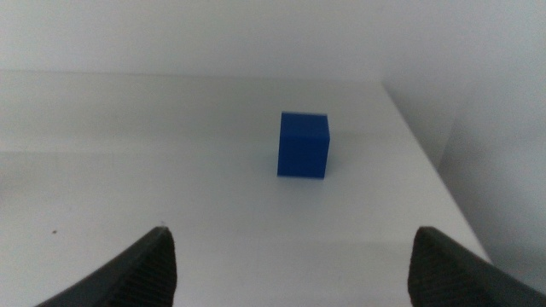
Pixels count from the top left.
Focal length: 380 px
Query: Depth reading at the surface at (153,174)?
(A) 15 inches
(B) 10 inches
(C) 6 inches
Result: A
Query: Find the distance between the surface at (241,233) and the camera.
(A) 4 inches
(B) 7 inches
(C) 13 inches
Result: C
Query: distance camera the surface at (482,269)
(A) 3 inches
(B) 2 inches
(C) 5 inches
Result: A
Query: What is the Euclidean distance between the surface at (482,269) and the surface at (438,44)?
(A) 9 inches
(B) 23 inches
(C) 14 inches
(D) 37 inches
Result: B
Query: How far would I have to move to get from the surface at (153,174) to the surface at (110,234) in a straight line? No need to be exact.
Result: 3 inches
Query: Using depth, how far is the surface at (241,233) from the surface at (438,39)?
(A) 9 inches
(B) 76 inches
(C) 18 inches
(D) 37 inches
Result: C
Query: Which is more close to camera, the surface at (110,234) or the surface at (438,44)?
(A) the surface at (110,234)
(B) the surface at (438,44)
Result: A
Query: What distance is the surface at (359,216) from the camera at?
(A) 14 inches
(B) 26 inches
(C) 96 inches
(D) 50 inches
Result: A
